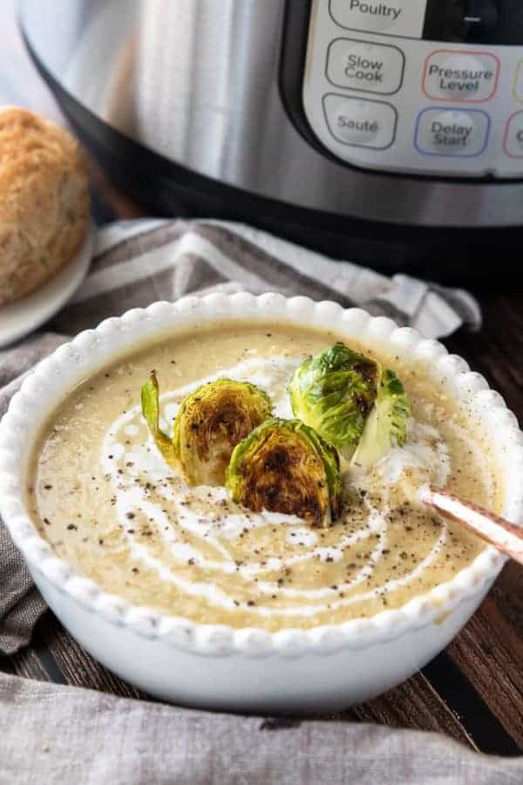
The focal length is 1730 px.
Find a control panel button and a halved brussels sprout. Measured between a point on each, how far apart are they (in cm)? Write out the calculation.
Control panel button: pixel (451, 132), depth ≈ 56.0 cm
Halved brussels sprout: pixel (207, 426), depth ≈ 46.6 cm
Gap in the image plane ≈ 12.0 cm
Depth gap = 56.0 - 46.6 = 9.4 cm
Straight-line distance = sqrt(gap in the image plane^2 + depth gap^2) = sqrt(12.0^2 + 9.4^2) = 15.2 cm
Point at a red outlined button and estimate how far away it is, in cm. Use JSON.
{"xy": [461, 76], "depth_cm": 54.8}
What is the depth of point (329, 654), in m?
0.426
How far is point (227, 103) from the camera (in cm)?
57.5
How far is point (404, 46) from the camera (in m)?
0.540
